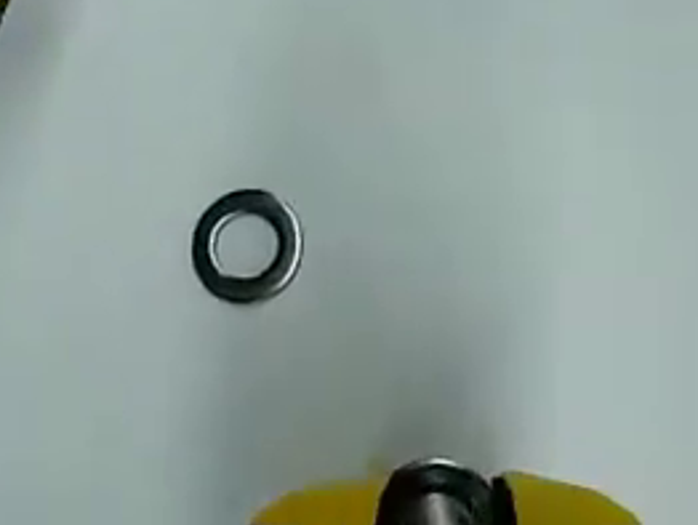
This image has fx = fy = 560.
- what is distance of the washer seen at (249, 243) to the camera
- 17.8 cm.
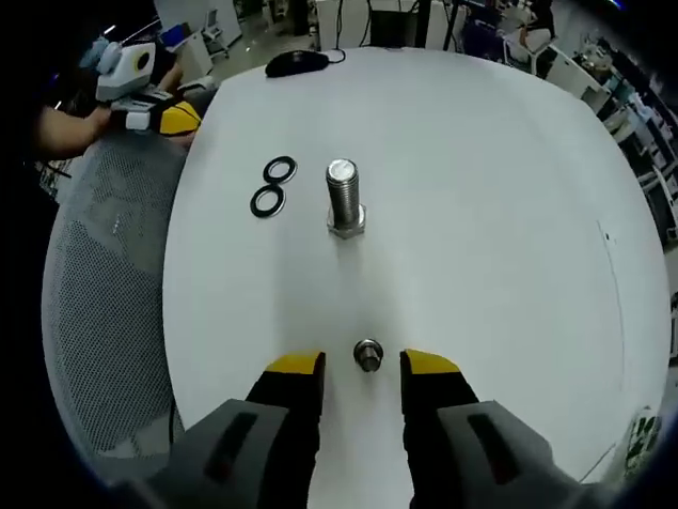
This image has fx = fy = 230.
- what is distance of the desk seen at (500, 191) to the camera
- 18.7 cm.
